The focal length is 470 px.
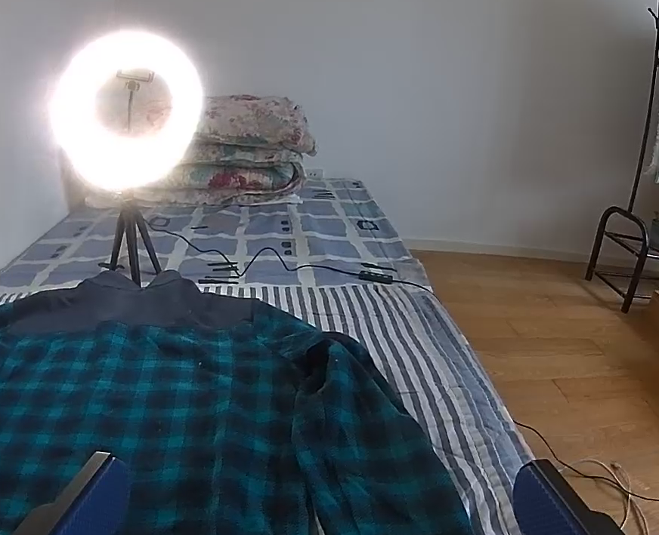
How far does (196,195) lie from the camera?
133.5 cm

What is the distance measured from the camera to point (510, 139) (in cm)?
213.6

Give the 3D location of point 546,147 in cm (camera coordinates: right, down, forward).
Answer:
(111.8, -64.7, 217.5)

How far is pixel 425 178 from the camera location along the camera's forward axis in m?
2.146

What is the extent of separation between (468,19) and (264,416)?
206.7cm

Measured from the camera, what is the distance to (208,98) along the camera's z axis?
1290mm

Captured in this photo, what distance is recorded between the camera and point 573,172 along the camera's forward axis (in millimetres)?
2248

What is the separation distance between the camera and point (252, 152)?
1.321 meters

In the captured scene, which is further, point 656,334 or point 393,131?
point 393,131

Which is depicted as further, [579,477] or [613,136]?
[613,136]

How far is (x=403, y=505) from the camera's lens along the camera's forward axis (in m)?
0.367

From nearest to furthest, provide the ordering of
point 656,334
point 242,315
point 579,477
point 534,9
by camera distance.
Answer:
point 242,315, point 579,477, point 656,334, point 534,9

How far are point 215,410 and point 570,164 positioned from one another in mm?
2376

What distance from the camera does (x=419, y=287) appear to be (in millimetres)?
885

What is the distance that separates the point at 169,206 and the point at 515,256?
5.437 ft

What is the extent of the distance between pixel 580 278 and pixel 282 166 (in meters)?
1.546

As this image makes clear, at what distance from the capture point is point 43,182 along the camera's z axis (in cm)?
114.6

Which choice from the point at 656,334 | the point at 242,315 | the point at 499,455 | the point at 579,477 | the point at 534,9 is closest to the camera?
the point at 499,455

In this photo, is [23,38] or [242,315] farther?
[23,38]

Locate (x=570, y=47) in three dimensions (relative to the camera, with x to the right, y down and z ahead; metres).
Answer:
(1.238, -1.170, 1.976)

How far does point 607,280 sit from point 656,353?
76.6 cm

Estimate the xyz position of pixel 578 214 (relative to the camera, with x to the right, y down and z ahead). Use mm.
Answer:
(1400, -330, 2347)

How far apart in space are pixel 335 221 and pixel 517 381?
66.2 cm
